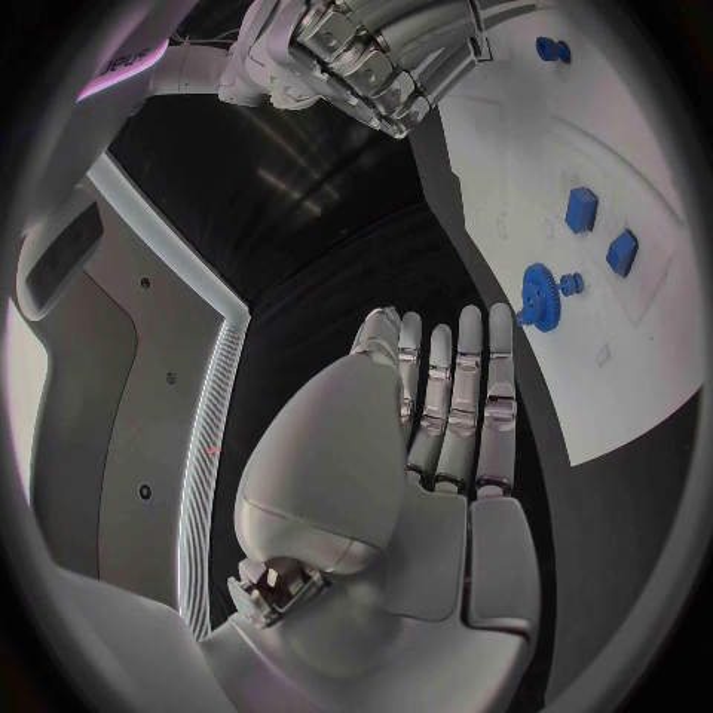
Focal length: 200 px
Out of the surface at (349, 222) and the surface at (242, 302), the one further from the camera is the surface at (242, 302).
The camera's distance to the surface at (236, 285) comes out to 139.1 centimeters.
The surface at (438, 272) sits 75.0 centimeters from the camera.
